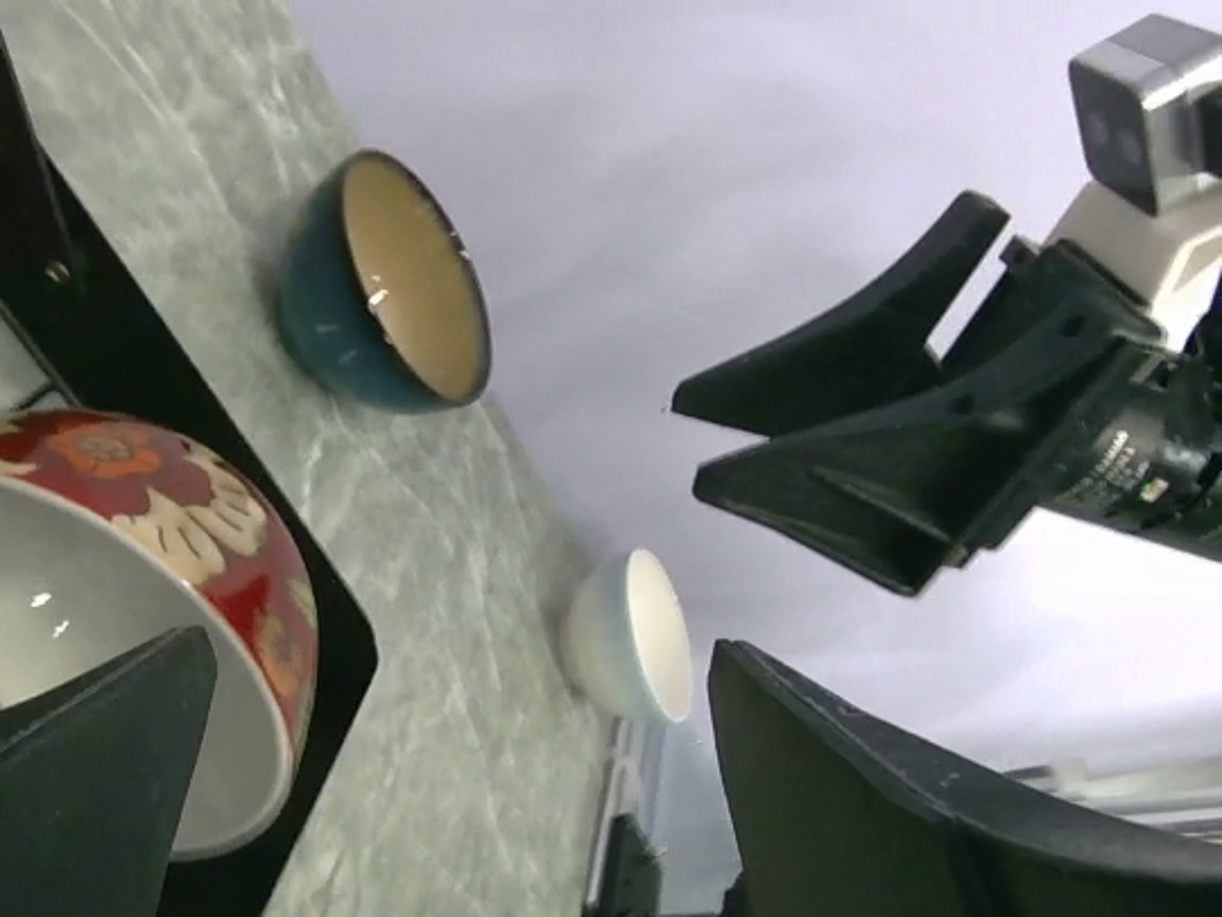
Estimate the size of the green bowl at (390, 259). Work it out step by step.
Physical span ~ 12.1 cm
Edges: (383, 152), (383, 408)
Apparent span = 408 - 152 = 256 px
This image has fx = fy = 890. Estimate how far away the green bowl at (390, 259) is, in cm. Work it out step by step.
Distance from the camera = focal length * physical span / apparent span = 890 * 12.1 / 256 = 42.1 cm
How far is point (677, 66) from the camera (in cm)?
50.3
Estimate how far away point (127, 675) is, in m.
0.118
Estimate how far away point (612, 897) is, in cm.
55.3
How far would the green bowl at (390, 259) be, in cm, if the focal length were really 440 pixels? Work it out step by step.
Distance from the camera = focal length * physical span / apparent span = 440 * 12.1 / 256 = 20.8 cm
